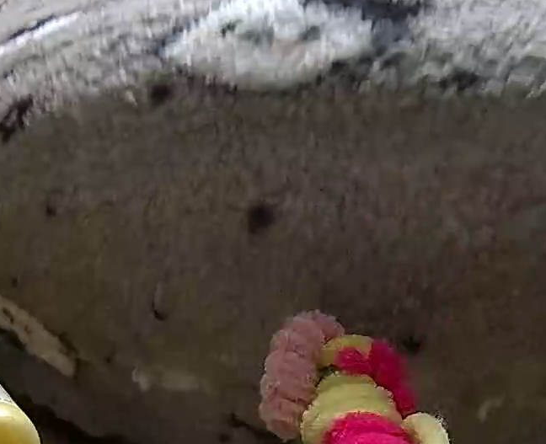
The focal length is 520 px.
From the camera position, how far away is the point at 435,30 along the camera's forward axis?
151mm

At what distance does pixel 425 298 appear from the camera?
5.62 inches

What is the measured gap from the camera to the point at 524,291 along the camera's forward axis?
127 mm

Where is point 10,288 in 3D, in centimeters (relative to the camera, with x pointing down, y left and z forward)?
(2.6, 14.0, 24.9)

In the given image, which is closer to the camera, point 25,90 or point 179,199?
point 179,199

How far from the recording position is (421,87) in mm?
139

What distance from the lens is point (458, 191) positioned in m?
0.131

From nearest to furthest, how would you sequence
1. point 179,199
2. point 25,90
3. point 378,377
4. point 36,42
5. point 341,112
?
1. point 378,377
2. point 341,112
3. point 179,199
4. point 25,90
5. point 36,42

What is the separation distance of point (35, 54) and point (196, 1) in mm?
111

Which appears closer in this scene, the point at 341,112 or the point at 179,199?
the point at 341,112

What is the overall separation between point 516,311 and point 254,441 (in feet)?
0.493

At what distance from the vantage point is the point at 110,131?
0.616 feet

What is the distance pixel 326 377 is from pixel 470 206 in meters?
0.059

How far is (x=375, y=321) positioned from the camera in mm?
154

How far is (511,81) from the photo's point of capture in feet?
0.427

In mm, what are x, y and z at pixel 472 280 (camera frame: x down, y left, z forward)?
(15, -54, 134)

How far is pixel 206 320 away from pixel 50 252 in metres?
0.082

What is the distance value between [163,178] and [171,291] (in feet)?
0.138

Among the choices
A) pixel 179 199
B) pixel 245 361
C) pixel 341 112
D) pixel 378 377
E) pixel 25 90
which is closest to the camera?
pixel 378 377

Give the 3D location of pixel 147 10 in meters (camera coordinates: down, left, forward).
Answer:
(-0.114, 0.069, 0.255)

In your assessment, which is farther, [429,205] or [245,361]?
[245,361]

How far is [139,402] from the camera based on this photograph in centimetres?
25.6
